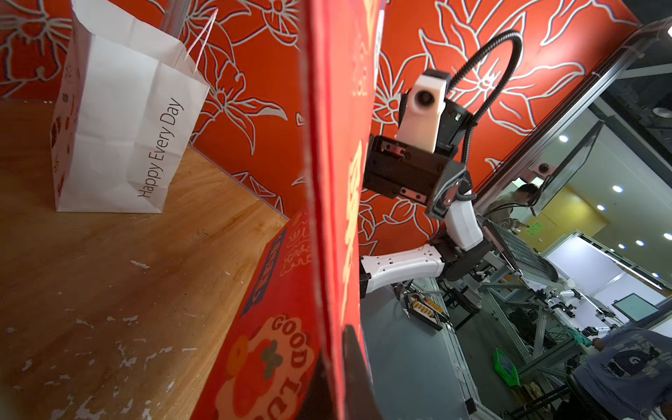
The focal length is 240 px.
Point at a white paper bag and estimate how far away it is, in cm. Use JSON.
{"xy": [134, 88], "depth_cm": 34.0}
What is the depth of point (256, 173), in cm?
82.3
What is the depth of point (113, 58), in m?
0.306
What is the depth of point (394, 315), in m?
0.736
